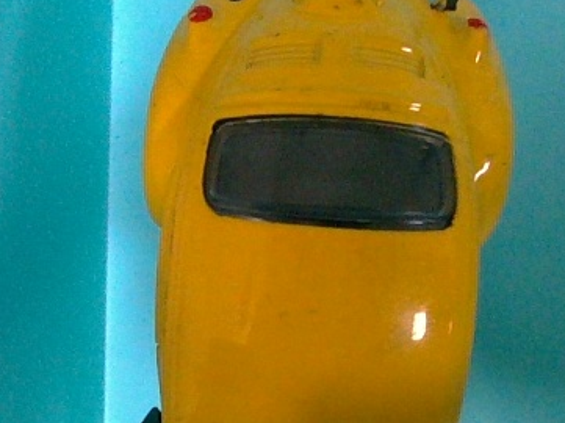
Checking: how far is the point at column 223, row 274 from the yellow beetle toy near column 318, row 351? In centimetres, please.
Answer:
1.3 cm.
Checking: how far is the point at column 111, row 383 from the point at column 398, row 254?
[a] 6.9 cm
[b] 11.3 cm
[c] 18.4 cm
Answer:
[b]
Checking: how far is the point at column 35, row 124 from the point at column 61, row 419?
[a] 1.7 cm
[b] 3.4 cm
[c] 6.8 cm
[d] 0.9 cm
Answer:
[c]
Checking: how far is the point at column 290, row 271 from the point at column 434, row 171? In centimetres, please.
Answer:
1.9 cm.
From the camera's point of view, is the point at column 111, row 383 or the yellow beetle toy near column 318, row 351 farther away?
[a] the yellow beetle toy near column 318, row 351
[b] the point at column 111, row 383
Answer:
[b]
How far away from the viewer does the point at column 223, row 274 sit?
[a] 4.5 cm
[b] 6.8 cm
Answer:
[b]
What's the depth to the point at column 290, row 271?
[a] 2.0 cm
[b] 3.7 cm
[c] 6.8 cm
Answer:
[c]
